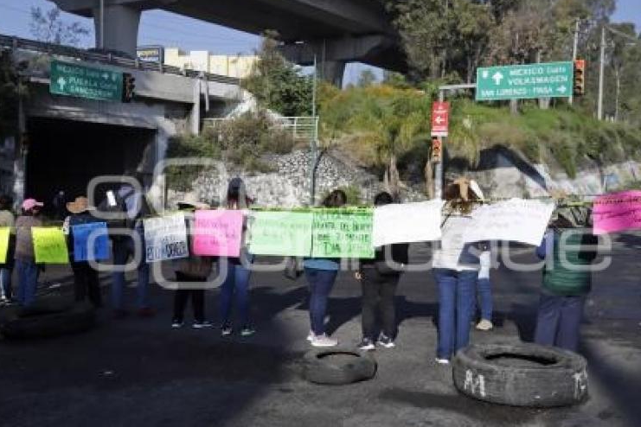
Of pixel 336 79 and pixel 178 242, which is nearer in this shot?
pixel 178 242

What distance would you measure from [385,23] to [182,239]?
47.5 m

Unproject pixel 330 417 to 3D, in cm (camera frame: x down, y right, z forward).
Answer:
(160, 8, 572)

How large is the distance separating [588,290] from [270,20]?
48.3 m

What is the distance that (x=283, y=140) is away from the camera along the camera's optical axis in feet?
115

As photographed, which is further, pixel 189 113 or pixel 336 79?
pixel 336 79

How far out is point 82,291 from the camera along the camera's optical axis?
10437 mm

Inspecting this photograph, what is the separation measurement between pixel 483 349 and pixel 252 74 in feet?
114

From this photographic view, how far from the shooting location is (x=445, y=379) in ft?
22.6

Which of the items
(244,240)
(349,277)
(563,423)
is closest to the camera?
(563,423)

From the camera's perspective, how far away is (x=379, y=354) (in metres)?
7.84

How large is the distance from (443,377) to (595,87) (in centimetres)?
7693

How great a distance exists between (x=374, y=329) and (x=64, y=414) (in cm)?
371

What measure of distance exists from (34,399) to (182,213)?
134 inches

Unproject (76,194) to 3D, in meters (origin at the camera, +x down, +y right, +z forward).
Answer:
(-1.00, -12.57, 37.92)

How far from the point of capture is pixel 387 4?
4663 cm

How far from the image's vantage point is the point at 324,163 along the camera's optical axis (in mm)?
33905

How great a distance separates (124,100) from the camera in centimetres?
2974

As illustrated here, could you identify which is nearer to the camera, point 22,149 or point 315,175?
point 22,149

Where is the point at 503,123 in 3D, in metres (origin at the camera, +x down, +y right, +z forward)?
(-5.10, 10.35, 41.23)

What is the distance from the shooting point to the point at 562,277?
22.6ft

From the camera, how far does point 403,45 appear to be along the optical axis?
46.6 meters

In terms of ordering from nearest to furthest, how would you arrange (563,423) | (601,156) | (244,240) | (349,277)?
(563,423) → (244,240) → (349,277) → (601,156)
